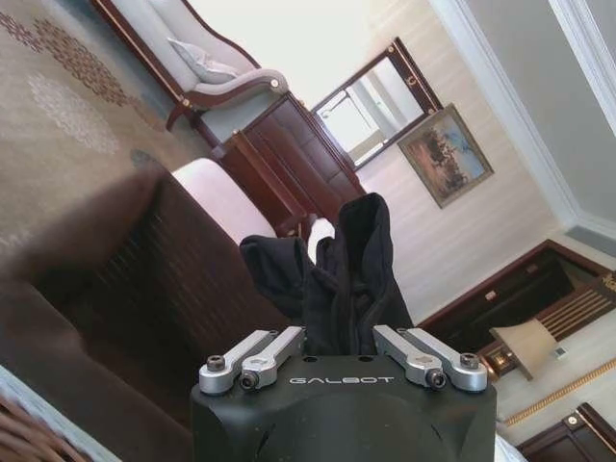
[request] How much distance separates the camera from the spot at pixel (x=439, y=171)?
[reply] 3.6 meters.
[request] How much distance separates the camera from the spot at pixel (x=89, y=47)?
[reply] 2.4 meters.
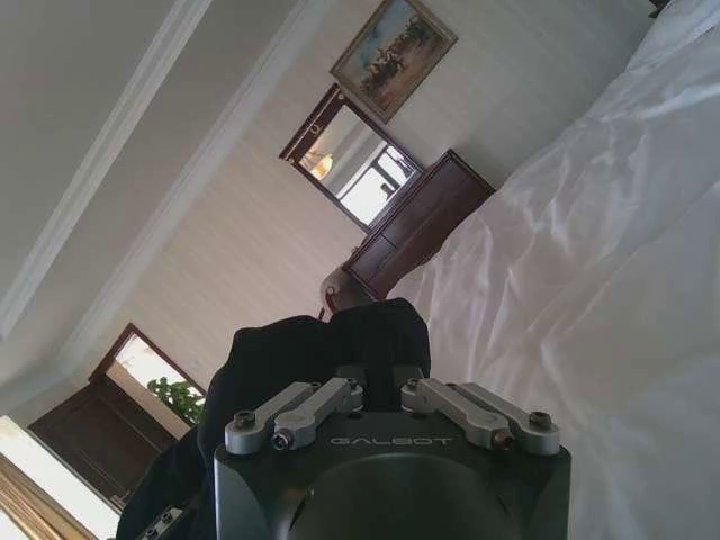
[request] How much distance separates the camera from the spot at pixel (x=572, y=133)?
[reply] 1.3 meters.
[request] How much distance separates the camera from the spot at pixel (x=48, y=109)?
[reply] 2.3 meters.
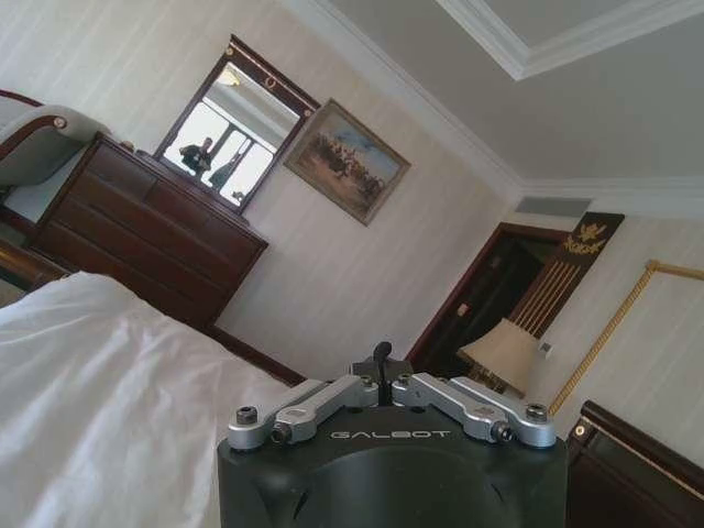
[request] How much distance separates the camera from the spot at pixel (x=25, y=32)?
[reply] 2.6 meters.
[request] How much distance separates the camera from the spot at pixel (x=673, y=328)?
[reply] 2.0 meters.
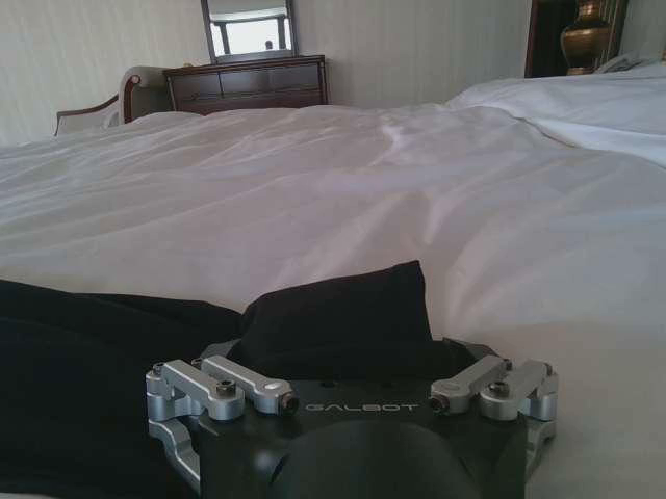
[request] How much distance separates the camera from the spot at pixel (x=21, y=72)?
[reply] 3.3 meters.
[request] How much distance separates the camera from the spot at pixel (x=631, y=287)?
[reply] 0.2 meters.
